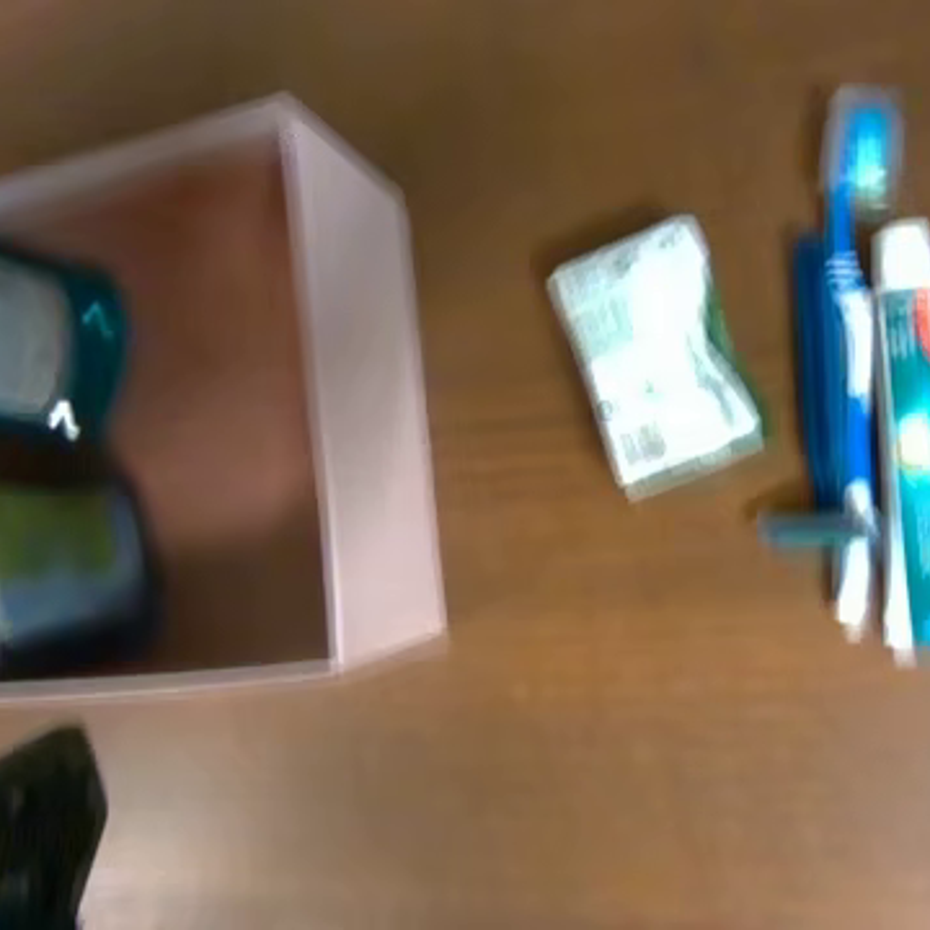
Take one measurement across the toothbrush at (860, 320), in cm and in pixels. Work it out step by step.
Real size: about 20.0 cm
Edges: (860, 89), (860, 636)
Apparent size = 636 - 89 = 547 px
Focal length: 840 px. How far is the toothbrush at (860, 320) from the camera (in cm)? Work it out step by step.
Distance = focal length * real size / apparent size = 840 * 20.0 / 547 = 30.7 cm
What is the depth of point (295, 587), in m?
0.372
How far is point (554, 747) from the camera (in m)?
0.336
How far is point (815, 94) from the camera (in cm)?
32.0
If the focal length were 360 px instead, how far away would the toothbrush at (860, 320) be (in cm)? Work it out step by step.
Distance = focal length * real size / apparent size = 360 * 20.0 / 547 = 13.2 cm
